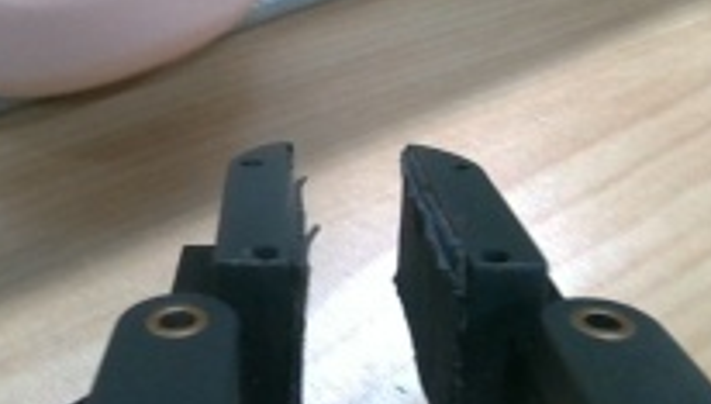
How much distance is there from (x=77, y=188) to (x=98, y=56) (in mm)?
31

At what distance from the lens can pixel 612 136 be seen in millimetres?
192

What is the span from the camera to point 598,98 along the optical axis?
0.652 feet

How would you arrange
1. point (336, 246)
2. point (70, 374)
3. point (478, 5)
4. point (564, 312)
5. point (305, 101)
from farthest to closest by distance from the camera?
point (478, 5) > point (305, 101) > point (336, 246) > point (70, 374) > point (564, 312)

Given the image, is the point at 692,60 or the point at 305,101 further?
the point at 692,60

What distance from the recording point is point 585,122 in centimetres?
19.3

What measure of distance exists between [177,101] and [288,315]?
104mm

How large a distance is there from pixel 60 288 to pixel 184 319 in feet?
0.25

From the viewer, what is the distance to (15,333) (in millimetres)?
135

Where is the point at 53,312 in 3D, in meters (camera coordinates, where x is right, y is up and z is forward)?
(-0.058, -0.021, 0.139)

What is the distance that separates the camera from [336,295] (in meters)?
0.15

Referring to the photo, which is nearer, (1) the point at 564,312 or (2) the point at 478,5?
(1) the point at 564,312

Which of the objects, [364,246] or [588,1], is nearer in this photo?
[364,246]

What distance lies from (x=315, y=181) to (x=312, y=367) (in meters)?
0.04

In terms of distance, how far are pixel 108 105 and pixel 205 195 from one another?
3.3 cm

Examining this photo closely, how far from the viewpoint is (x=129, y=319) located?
2.95 inches

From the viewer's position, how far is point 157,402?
2.51 inches

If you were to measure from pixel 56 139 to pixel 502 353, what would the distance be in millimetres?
116

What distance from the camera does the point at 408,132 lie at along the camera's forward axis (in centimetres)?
18.1

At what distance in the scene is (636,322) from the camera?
7.8cm

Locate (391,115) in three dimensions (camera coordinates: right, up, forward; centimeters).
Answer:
(0.8, 2.1, 18.3)

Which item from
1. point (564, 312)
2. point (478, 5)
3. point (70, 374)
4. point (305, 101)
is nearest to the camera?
point (564, 312)

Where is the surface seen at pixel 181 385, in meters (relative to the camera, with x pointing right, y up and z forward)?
(-0.016, -0.016, 0.066)
